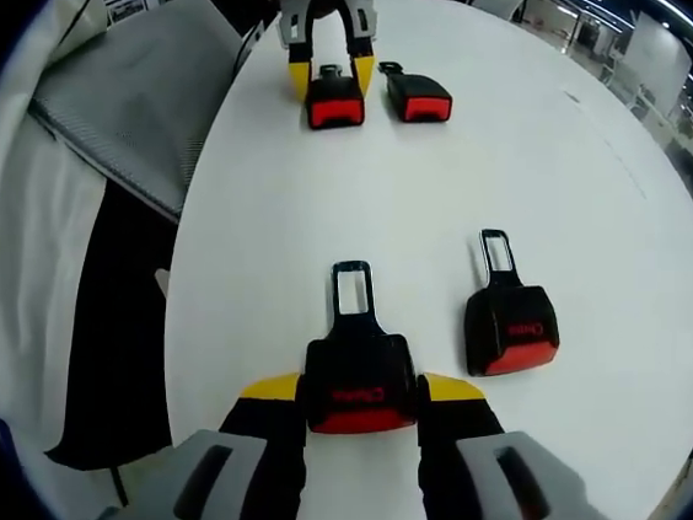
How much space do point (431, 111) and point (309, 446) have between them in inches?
11.00

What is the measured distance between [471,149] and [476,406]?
22.3cm

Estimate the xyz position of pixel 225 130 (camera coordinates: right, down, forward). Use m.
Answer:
(-0.131, -0.141, 0.237)

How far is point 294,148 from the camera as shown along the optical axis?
21.4 cm

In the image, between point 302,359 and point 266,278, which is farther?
point 266,278

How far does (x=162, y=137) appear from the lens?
0.19 meters

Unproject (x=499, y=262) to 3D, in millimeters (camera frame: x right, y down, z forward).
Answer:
(104, 1, 156)

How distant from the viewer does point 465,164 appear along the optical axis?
0.665ft

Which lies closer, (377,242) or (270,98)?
(377,242)

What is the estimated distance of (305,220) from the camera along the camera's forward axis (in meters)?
0.18

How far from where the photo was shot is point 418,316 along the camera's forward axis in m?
0.14

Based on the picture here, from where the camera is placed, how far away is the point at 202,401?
0.12m

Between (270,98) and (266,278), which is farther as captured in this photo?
(270,98)

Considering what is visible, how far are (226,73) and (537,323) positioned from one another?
505 millimetres

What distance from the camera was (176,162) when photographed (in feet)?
0.67

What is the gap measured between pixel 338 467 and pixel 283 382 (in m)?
0.06

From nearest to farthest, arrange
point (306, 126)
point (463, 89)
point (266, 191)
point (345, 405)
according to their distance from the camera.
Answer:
point (345, 405) → point (266, 191) → point (306, 126) → point (463, 89)

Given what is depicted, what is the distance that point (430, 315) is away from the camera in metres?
0.14

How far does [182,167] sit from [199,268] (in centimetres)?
12.4

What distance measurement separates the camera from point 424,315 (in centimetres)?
14.4

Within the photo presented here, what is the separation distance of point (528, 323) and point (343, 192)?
0.490ft

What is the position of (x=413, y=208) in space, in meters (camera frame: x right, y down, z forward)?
(0.047, -0.037, 0.179)

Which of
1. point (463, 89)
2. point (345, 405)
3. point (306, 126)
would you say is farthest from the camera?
point (463, 89)
